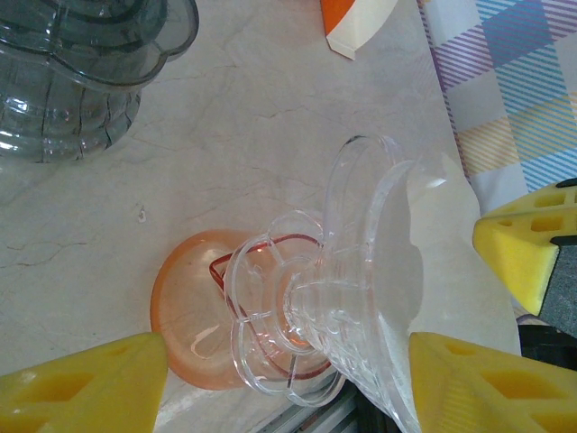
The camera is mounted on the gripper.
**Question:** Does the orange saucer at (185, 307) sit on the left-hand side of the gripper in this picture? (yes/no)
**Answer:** Yes.

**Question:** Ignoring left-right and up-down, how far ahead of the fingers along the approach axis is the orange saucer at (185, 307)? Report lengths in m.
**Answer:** The orange saucer at (185, 307): 0.114 meters.

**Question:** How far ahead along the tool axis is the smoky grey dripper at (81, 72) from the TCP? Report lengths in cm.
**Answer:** Close to 6.2 centimeters.

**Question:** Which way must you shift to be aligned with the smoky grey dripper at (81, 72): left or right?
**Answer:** It's left for the smoky grey dripper at (81, 72).

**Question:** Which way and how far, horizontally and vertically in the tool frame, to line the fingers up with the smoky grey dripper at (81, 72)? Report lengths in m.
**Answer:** Move the gripper 0.070 meters to the left and 0.064 meters up.

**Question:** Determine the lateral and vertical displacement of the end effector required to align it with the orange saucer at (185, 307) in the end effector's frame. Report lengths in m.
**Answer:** In the gripper's frame, pointing the fingers straight at the orange saucer at (185, 307) calls for a shift of 0.064 meters to the left and 0.081 meters down.

